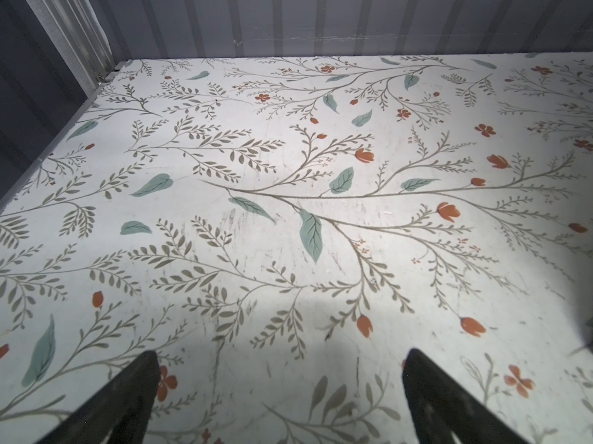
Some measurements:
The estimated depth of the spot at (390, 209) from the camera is 18.4 centimetres.
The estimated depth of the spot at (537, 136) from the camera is 23.3 centimetres.
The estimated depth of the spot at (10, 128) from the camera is 25.1 centimetres.
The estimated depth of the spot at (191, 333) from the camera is 13.2 centimetres.
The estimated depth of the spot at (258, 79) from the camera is 28.7 centimetres.
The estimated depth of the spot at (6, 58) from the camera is 24.8 centimetres.
